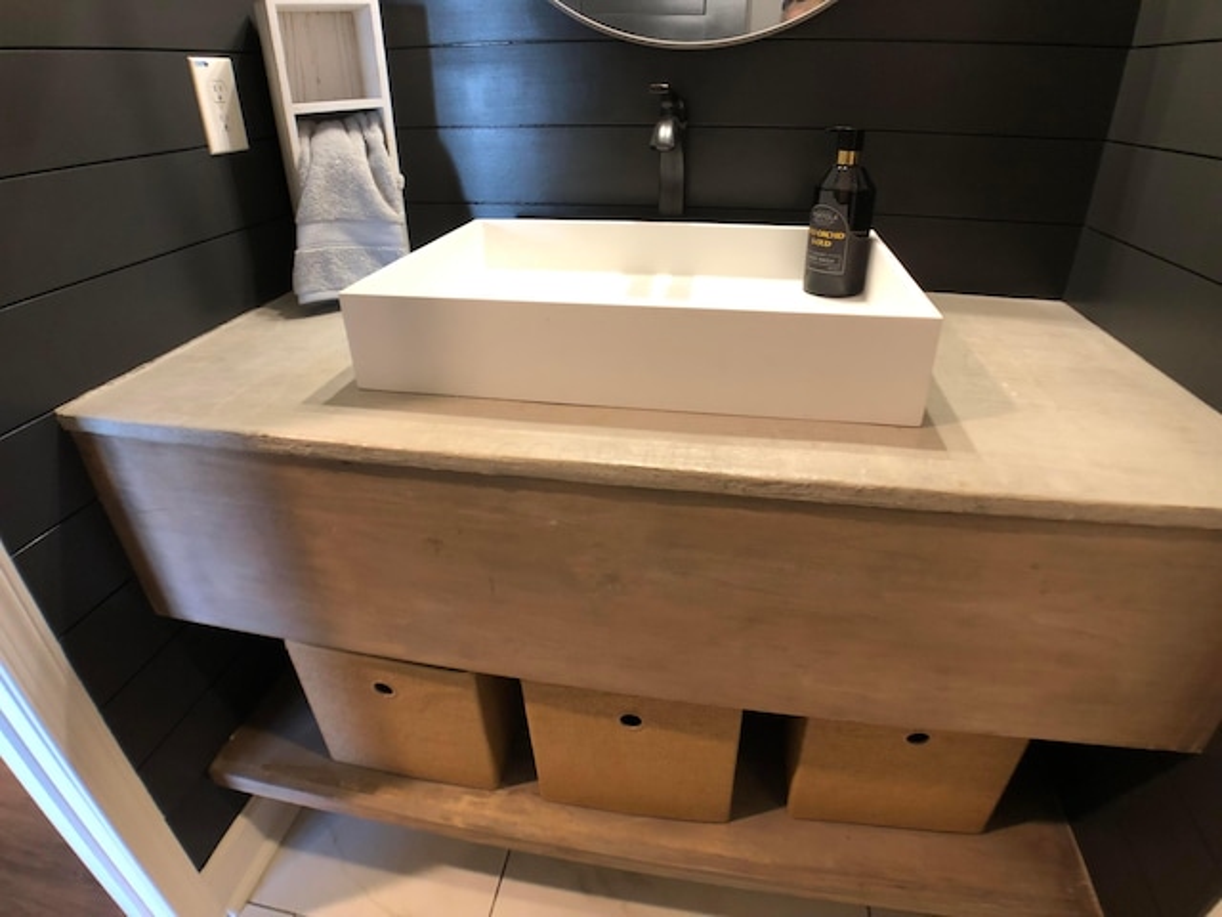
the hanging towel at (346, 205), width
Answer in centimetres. 13.9 centimeters, roughly.
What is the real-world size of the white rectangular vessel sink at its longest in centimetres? I make the white rectangular vessel sink about 63.4 centimeters.
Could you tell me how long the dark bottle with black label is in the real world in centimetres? 19.3 centimeters.
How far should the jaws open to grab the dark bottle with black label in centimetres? That'd be about 6.9 centimeters.
